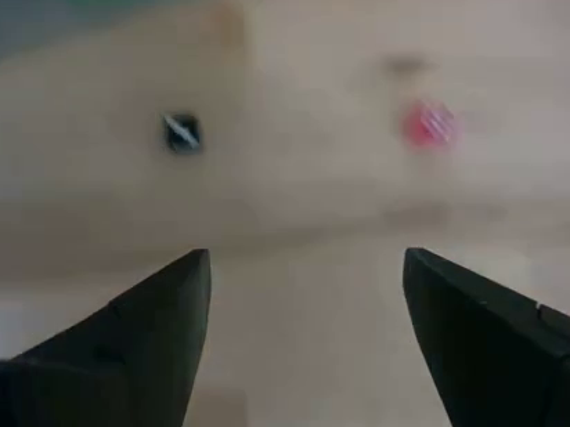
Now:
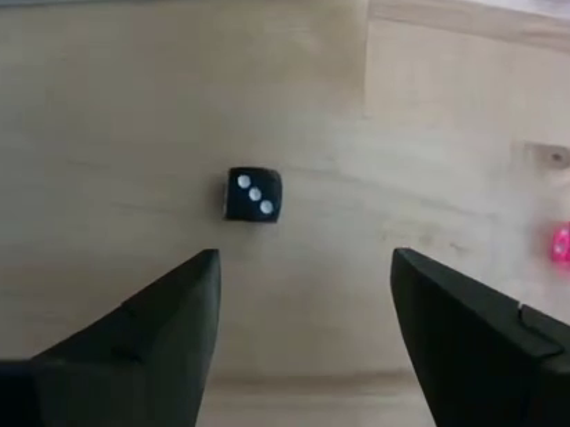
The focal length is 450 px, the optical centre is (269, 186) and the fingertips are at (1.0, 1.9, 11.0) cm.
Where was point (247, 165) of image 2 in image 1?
[177, 113]
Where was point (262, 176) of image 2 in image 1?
[188, 120]
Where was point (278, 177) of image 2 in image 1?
[199, 119]
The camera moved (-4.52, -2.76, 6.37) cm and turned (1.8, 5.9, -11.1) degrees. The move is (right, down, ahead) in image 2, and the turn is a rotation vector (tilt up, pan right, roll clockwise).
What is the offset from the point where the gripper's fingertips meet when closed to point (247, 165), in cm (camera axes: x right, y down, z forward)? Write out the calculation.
In image 1: (177, 113)
Lens distortion: small
With the camera's turn undone = (177, 113) rotated by (-1.8, -5.9, 11.1) degrees = (143, 105)
Shift in x = 143 - 247 = -104 px
Pixels from centre = 143 - 269 = -126 px
Depth = (focal length * move right - pixels from centre * move ahead) / shift = (450 * (-4.52) - (-126) * 6.37) / (-104) = (-2034 - (-802.62)) / (-104) = -1231.38 / (-104) = 11.8 cm
Right of the camera = (x - centre x) * depth / focal length = (247 - 269) * 11.8 / 450 = -0.6 cm
Down from the camera = (y - centre y) * depth / focal length = (165 - 186) * 11.8 / 450 = -0.6 cm
From the fingertips = (right, down, depth) - fingertips = (-0.6, -0.6, 11.8) - (1.0, 1.9, 11.0) = (-1.6, -2.5, 0.8) cm
Between the fingers? no
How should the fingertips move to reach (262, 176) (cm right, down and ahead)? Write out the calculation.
In image 1: (188, 120)
Lens distortion: small
With the camera's turn undone = (188, 120) rotated by (-1.8, -5.9, 11.1) degrees = (153, 114)
Shift in x = 153 - 262 = -109 px
Pixels from centre = 153 - 269 = -116 px
Depth = (focal length * move right - pixels from centre * move ahead) / shift = (450 * (-4.52) - (-116) * 6.37) / (-109) = (-2034 - (-738.92)) / (-109) = -1295.08 / (-109) = 11.9 cm
Right of the camera = (x - centre x) * depth / focal length = (262 - 269) * 11.9 / 450 = -0.2 cm
Down from the camera = (y - centre y) * depth / focal length = (176 - 186) * 11.9 / 450 = -0.3 cm
From the fingertips = (right, down, depth) - fingertips = (-0.2, -0.3, 11.9) - (1.0, 1.9, 11.0) = (-1.2, -2.2, 0.9) cm
Between the fingers? no
